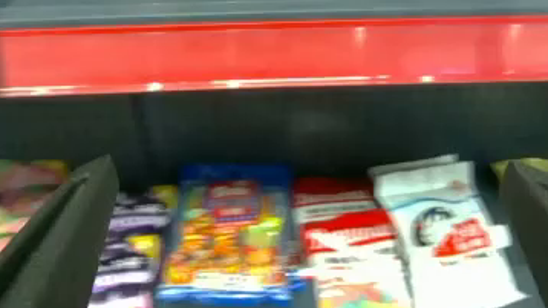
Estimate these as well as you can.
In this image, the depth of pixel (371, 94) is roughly 0.725 m.
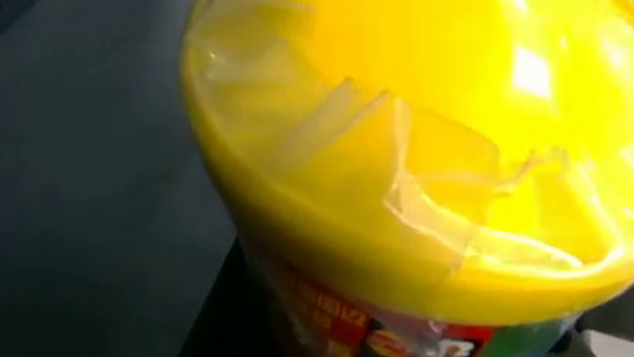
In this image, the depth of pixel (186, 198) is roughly 0.285 m.
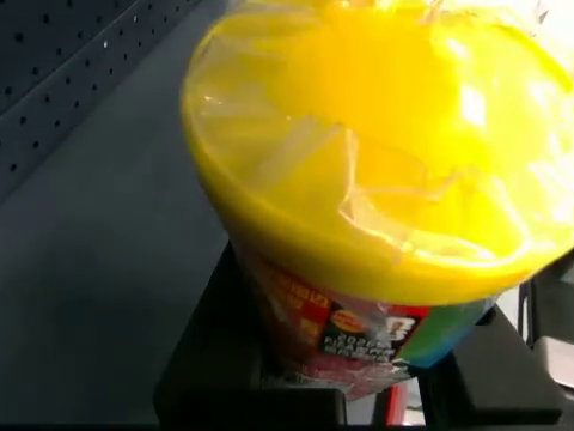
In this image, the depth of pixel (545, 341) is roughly 0.410 m.
